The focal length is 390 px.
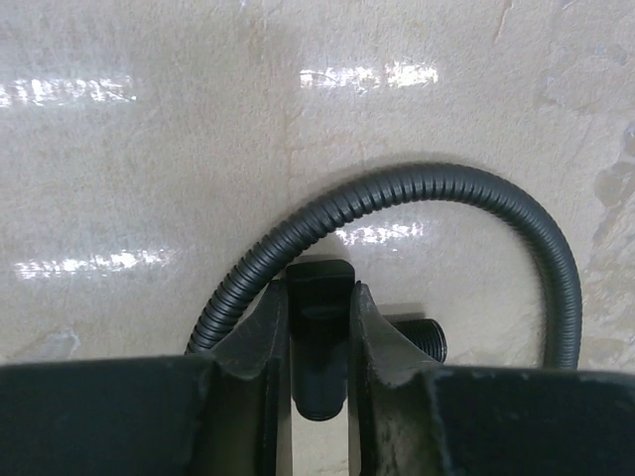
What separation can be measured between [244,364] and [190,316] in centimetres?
8.9

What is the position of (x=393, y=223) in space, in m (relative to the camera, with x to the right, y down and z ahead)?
(0.027, -0.008, 0.154)

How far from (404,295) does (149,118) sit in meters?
0.12

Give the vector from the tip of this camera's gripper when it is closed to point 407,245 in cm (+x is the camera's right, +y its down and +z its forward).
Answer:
(3.5, -1.7, 0.9)

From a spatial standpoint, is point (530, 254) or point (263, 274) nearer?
point (263, 274)

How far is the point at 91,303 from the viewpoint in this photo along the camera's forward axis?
145 mm

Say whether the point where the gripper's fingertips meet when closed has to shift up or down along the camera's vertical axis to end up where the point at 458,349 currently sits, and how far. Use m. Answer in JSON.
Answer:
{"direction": "down", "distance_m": 0.032}

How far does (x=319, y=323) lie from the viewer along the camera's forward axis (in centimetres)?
13.7

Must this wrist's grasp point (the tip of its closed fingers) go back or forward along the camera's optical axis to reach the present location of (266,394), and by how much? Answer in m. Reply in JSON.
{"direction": "back", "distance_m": 0.084}

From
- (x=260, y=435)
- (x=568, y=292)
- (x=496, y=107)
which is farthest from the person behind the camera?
(x=568, y=292)

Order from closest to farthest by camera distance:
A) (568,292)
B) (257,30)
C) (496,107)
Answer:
(257,30), (496,107), (568,292)

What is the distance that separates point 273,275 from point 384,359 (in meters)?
0.07

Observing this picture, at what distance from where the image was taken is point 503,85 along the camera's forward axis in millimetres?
141

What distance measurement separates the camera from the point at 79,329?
0.484 feet

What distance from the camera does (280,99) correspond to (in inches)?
5.13

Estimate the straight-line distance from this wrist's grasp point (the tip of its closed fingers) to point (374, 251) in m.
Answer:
0.03

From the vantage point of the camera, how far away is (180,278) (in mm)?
147

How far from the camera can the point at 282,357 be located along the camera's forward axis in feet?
0.28

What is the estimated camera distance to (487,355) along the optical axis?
0.615 ft

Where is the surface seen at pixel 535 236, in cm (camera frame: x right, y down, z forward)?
(8.6, -0.3, 15.9)

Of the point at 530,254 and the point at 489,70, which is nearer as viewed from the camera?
the point at 489,70

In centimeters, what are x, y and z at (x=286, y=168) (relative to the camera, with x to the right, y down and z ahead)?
(-1.4, -2.7, 13.9)

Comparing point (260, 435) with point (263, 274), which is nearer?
point (260, 435)

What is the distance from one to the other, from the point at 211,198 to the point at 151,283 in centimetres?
4.0

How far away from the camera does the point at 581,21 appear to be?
138 millimetres

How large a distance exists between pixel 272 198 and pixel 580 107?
124 mm

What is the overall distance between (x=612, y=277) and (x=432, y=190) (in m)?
0.11
